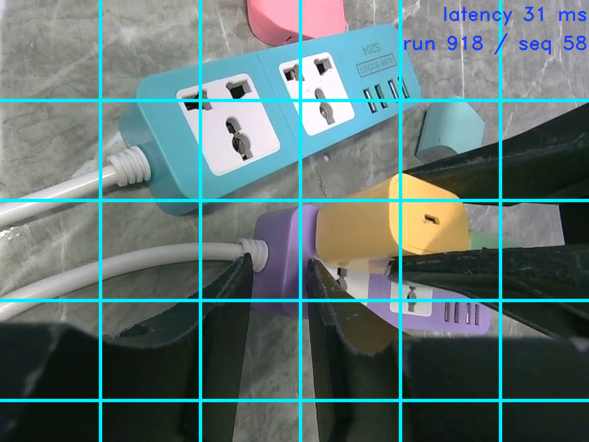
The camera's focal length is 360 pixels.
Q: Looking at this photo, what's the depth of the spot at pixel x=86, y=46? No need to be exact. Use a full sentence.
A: The spot at pixel x=86, y=46 lies at roughly 141 millimeters from the camera.
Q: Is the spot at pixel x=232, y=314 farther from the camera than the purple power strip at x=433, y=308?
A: no
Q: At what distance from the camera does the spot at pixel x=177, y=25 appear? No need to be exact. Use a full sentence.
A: The spot at pixel x=177, y=25 is at a depth of 163 millimeters.
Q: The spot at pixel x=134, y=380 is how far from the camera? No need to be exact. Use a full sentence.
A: The depth at the spot at pixel x=134, y=380 is 48 millimeters.
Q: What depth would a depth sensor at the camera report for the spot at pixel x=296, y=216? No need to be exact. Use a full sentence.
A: The camera is separated from the spot at pixel x=296, y=216 by 148 millimeters.
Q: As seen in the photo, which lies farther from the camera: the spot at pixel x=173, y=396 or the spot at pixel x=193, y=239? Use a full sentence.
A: In this photo, of the spot at pixel x=173, y=396 and the spot at pixel x=193, y=239, the more distant one is the spot at pixel x=193, y=239.
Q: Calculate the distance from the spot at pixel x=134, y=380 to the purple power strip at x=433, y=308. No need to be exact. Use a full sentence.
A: From the spot at pixel x=134, y=380 to the purple power strip at x=433, y=308 it is 179 millimeters.
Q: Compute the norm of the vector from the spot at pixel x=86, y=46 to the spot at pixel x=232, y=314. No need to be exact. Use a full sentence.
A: The actual distance between the spot at pixel x=86, y=46 and the spot at pixel x=232, y=314 is close to 123 millimeters.
